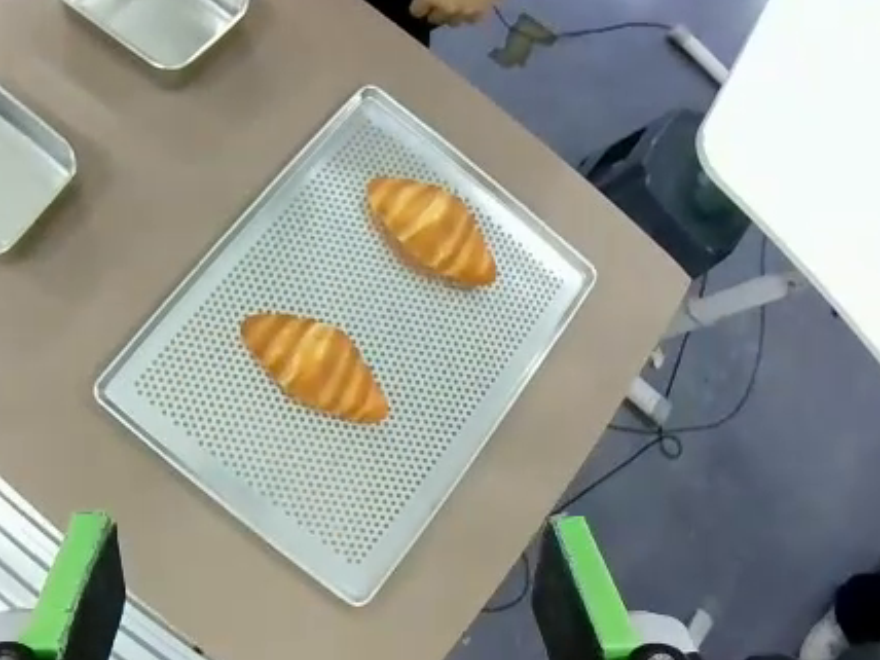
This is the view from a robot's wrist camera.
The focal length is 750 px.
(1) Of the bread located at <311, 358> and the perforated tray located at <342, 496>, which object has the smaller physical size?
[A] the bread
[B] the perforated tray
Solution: [A]
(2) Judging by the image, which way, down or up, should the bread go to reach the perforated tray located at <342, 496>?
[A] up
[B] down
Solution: [B]
